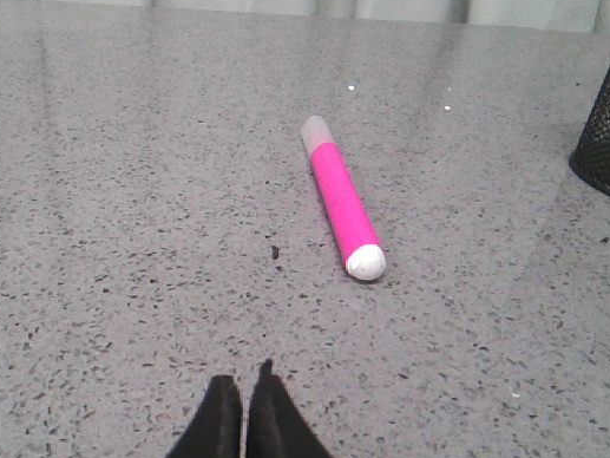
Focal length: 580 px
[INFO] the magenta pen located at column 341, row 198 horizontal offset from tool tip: 43 millimeters to the right.
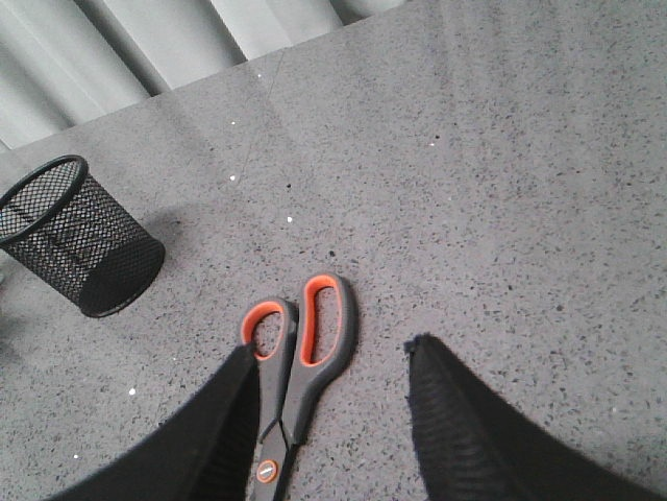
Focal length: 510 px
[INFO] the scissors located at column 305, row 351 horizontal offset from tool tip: 16 millimeters to the left.
